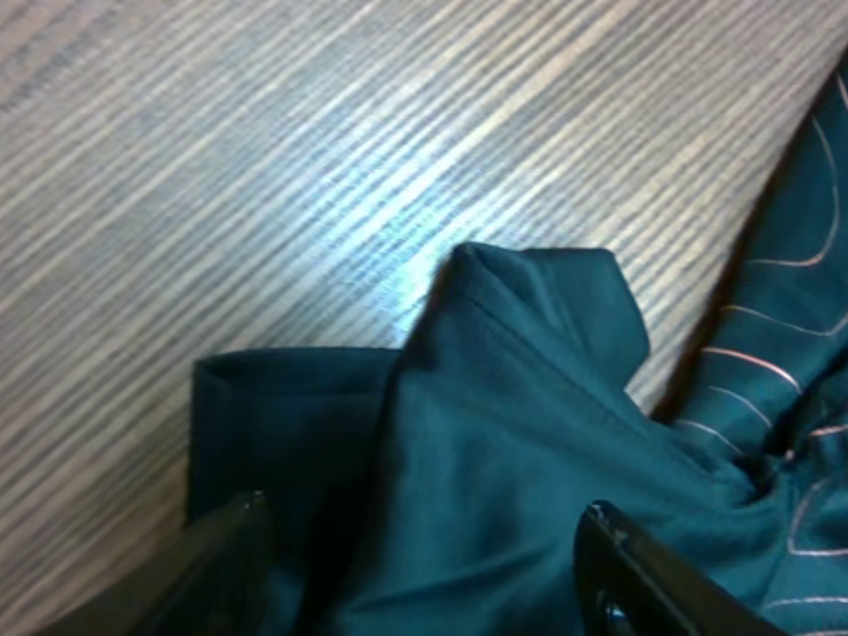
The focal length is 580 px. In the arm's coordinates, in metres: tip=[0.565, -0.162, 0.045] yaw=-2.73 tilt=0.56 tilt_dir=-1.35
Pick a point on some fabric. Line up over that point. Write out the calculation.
Fabric: pixel (431, 451)
Where the gripper would land: (405, 485)
Gap right in the image ≈ 0.006 m
Gap up in the image ≈ 0.007 m
Image right, in the arm's axes = (cos(yaw), sin(yaw)) = (cos(-2.73), sin(-2.73)) = (-0.916, -0.400)
Image up, in the arm's axes = (-sin(yaw), cos(yaw)) = (0.400, -0.916)
Move = gap right * image right + gap up * image up = 0.006 * (-0.916, -0.400) + 0.007 * (0.400, -0.916) = (-0.003, -0.009) m
Goal = tip + move = (0.565, -0.162) + (-0.003, -0.009) = (0.562, -0.171) m
Distance to move = sqrt((-0.003)^2 + (-0.009)^2) = 0.009 m
Lined up to begin with (within 0.02 m)? 0.009 < 0.02, so yes
